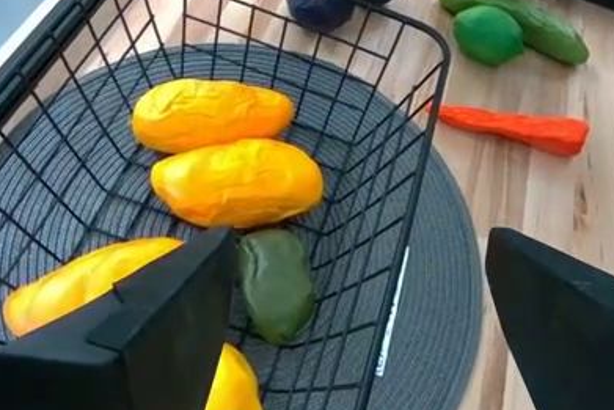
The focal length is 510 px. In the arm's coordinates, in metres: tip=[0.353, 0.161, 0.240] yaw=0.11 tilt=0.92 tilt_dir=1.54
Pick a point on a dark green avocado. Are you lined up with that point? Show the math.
Dark green avocado: pixel (275, 280)
Spot straight below the gripper: (274, 400)
Error right in the picture ≈ -0.006 m
Error up in the picture ≈ 0.061 m
Picture right, in the arm's axes = (cos(yaw), sin(yaw)) = (cos(0.11), sin(0.11)) = (0.994, 0.110)
Picture up, in the arm's axes = (-sin(yaw), cos(yaw)) = (-0.110, 0.994)
Move = error right × picture right + error up × picture up = -0.006 × (0.994, 0.110) + 0.061 × (-0.110, 0.994) = (-0.013, 0.060) m
Goal = tip + move = (0.353, 0.161) + (-0.013, 0.060) = (0.340, 0.221) m
Distance to move = √((-0.013)² + 0.060²) = 0.061 m
Lined up (within 0.02 m)? 0.061 ≥ 0.02, so no
